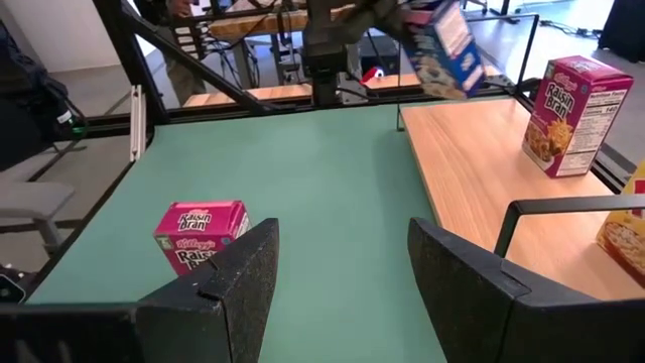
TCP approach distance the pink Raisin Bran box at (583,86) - 24.3cm.
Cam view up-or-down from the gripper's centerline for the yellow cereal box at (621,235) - Down.
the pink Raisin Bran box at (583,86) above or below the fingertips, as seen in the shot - Above.
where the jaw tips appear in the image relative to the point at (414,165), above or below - Below.
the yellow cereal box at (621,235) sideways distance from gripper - Right by 25.0cm.
